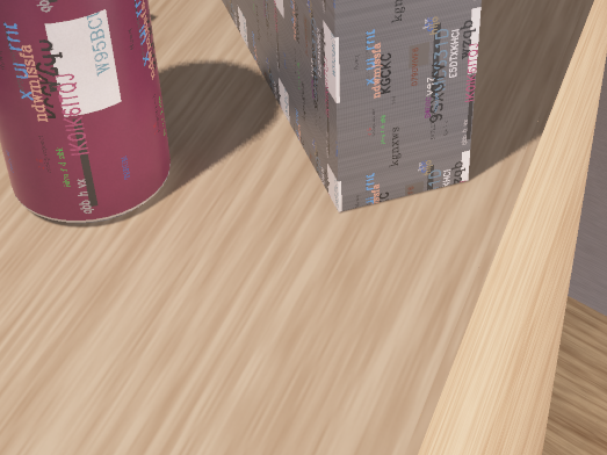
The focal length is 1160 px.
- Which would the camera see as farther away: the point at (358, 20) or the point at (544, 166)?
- The point at (544, 166).
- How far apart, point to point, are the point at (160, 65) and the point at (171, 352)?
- 0.185m.
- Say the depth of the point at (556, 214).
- 0.635m.
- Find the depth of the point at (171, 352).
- 0.410m.
